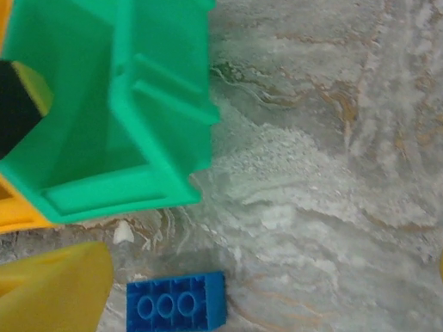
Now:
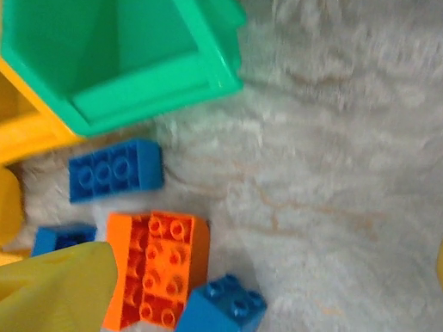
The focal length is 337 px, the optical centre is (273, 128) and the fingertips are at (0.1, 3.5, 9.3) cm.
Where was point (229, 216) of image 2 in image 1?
out of view
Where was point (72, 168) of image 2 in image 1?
[130, 294]
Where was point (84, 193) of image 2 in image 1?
[142, 324]
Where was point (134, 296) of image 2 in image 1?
out of view
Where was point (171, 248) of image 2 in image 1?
out of view
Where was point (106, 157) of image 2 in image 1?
[168, 287]
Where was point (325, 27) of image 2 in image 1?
[404, 169]
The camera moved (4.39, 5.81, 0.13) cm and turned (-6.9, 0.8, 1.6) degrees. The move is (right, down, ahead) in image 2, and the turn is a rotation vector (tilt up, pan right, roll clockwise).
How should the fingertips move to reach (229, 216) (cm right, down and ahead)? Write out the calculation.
Match in image 1: out of view, so can't triangulate
Estimated depth ≈ 20.4 cm
Right of the camera = (x − centre x) × depth ÷ focal length = (229 − 273) × 20.4 ÷ 337 = -2.7 cm
Down from the camera = (y − centre y) × depth ÷ focal length = (216 − 128) × 20.4 ÷ 337 = 5.3 cm
From the fingertips = (right, down, depth) − fingertips = (-2.7, 5.3, 20.4) − (0.1, 3.5, 9.3) = (-2.8, 1.8, 11.1) cm
Would the fingertips close on that exact spot? no
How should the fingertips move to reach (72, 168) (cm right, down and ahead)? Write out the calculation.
Match in image 1: (130, 294)
Lens distortion: small
Corrected for the turn = (130, 294) rotated by (6.9, -0.8, -1.6) degrees = (136, 251)
Disparity in y = 251 − 168 = 83 px
Pixels from centre = 251 − 128 = 123 px
Depth = (focal length × move down − pixels from centre × move ahead) ÷ disparity = (337 × 5.81 − 123 × 0.13) ÷ 83 = (1957.97 − 15.99) ÷ 83 = 1941.98 ÷ 83 = 23.4 cm
Right of the camera = (x − centre x) × depth ÷ focal length = (72 − 273) × 23.4 ÷ 337 = -14.0 cm
Down from the camera = (y − centre y) × depth ÷ focal length = (168 − 128) × 23.4 ÷ 337 = 2.8 cm
From the fingertips = (right, down, depth) − fingertips = (-14.0, 2.8, 23.4) − (0.1, 3.5, 9.3) = (-14.1, -0.7, 14.1) cm
Would the fingertips close on that exact spot? no
